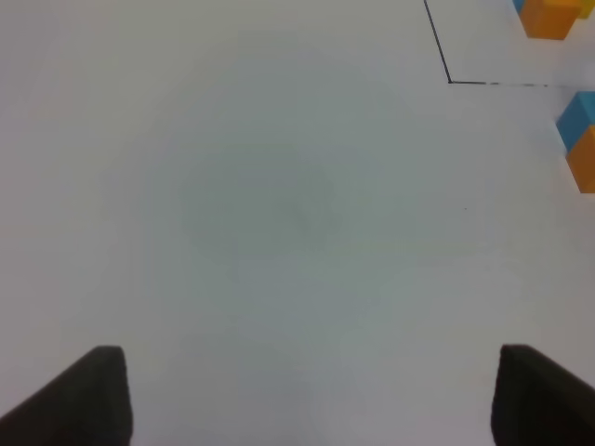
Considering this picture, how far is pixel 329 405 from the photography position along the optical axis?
34.4cm

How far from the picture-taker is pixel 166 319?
14.29 inches

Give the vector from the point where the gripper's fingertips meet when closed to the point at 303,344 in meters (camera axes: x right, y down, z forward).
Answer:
(-0.003, 0.046, 0.240)

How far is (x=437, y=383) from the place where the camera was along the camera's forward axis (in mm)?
359

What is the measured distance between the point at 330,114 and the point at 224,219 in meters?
0.139

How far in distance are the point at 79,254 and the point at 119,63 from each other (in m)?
0.187

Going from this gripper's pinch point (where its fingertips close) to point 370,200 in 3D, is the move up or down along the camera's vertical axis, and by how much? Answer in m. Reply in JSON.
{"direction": "up", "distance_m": 0.050}

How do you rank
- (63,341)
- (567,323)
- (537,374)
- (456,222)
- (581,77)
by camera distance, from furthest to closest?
(581,77) → (456,222) → (567,323) → (63,341) → (537,374)

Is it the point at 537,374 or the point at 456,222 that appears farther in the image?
the point at 456,222

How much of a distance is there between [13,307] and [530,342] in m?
0.336

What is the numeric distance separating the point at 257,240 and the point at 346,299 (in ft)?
0.251

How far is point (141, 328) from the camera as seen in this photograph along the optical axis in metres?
0.358

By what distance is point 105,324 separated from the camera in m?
0.357

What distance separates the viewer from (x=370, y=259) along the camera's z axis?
0.404 metres

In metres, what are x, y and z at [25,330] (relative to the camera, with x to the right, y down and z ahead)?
(-0.170, 0.064, 0.349)

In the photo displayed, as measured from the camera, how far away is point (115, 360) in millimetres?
112

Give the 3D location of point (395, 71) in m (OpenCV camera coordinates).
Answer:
(0.085, -0.142, 0.517)

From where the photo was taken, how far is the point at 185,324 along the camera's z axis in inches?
14.27

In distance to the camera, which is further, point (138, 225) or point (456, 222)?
point (456, 222)

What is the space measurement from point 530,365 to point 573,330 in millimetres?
319

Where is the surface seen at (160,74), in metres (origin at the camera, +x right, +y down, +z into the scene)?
(-0.121, -0.129, 0.481)

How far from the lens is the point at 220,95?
0.476 metres

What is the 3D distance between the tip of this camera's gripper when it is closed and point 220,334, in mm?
247

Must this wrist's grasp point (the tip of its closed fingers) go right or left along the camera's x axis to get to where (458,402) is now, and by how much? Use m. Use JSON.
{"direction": "right", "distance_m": 0.094}

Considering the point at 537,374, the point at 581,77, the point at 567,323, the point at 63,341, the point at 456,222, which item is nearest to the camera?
the point at 537,374

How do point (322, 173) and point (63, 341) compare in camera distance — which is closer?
point (63, 341)
